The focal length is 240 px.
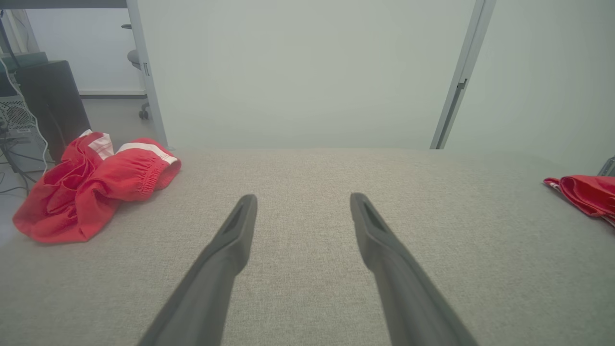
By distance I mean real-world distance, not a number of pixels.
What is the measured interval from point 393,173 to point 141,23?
75.4cm

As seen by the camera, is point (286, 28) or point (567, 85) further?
point (567, 85)

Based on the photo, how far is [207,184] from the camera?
0.356m

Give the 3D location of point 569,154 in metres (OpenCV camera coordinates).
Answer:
(1.214, -0.144, 1.031)

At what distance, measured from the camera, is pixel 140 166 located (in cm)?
31.0

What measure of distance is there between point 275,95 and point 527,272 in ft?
2.336

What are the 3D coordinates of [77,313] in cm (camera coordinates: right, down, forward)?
(-19.8, 11.0, 19.0)

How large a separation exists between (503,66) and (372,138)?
1.672ft

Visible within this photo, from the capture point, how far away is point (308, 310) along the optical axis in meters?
0.209

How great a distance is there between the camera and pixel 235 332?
0.191 metres

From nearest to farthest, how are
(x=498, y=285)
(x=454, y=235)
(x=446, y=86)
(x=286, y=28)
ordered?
1. (x=498, y=285)
2. (x=454, y=235)
3. (x=286, y=28)
4. (x=446, y=86)

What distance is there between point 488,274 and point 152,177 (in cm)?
42.6

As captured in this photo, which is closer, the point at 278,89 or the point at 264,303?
the point at 264,303

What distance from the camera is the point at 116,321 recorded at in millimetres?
188

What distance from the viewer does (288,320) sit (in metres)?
0.201

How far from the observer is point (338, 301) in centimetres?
21.7

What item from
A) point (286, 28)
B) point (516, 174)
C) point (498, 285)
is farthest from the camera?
point (286, 28)

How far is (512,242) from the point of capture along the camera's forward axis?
0.289 metres

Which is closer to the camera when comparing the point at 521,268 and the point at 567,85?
the point at 521,268

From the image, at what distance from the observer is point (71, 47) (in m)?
2.091

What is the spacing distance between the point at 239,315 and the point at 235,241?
6.23 inches

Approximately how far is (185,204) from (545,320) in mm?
423

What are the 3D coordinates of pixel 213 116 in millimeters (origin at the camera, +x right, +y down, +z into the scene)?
(-303, -222, 752)
